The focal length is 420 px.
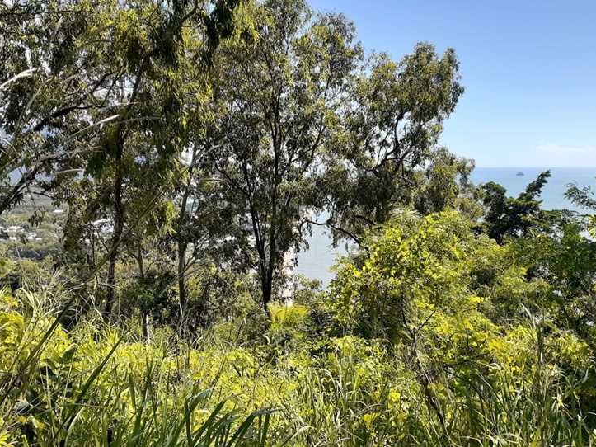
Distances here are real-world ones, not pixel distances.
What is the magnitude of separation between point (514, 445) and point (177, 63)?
568cm

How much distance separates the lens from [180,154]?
18.5 feet

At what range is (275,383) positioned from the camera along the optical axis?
2247 millimetres

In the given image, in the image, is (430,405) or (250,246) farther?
(250,246)

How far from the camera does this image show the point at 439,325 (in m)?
2.76

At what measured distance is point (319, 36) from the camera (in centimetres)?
1031

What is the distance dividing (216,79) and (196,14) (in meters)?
2.97

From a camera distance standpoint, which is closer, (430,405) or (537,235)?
(430,405)

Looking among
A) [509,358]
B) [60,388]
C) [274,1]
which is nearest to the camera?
[60,388]

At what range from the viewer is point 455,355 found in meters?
2.46

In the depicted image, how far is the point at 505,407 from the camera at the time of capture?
1484mm

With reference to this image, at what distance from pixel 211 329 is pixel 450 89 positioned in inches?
434

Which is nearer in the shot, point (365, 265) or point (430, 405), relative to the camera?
point (430, 405)

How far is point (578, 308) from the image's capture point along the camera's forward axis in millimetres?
3677

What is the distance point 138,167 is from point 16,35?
303 centimetres

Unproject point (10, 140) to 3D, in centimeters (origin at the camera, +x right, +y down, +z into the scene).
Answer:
(-51, -15, 74)

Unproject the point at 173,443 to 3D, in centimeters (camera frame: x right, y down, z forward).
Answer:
(-27, 48, 92)

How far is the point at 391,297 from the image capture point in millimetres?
3356

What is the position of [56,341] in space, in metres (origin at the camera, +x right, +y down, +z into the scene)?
(-0.92, 0.45, 1.58)

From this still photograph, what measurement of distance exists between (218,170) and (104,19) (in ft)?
16.2

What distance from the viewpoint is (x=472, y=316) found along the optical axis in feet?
10.0

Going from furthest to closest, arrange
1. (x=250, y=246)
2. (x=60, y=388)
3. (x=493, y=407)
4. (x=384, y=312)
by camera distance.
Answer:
1. (x=250, y=246)
2. (x=384, y=312)
3. (x=493, y=407)
4. (x=60, y=388)

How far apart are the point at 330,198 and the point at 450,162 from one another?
170 inches
